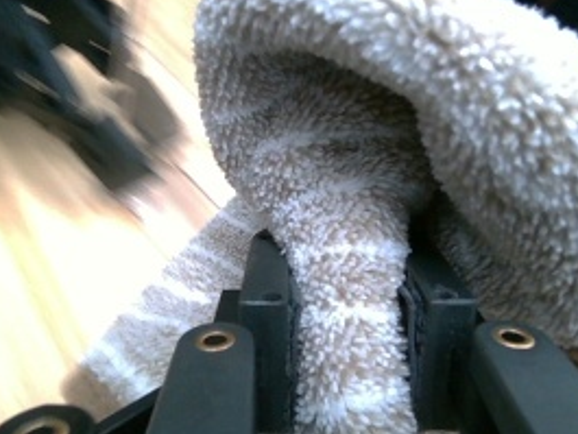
Give a pixel on the cloth, and its distance along the optical axis in millimeters. column 446, row 107, 71 millimetres
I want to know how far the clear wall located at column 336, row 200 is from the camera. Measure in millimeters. Not visible.
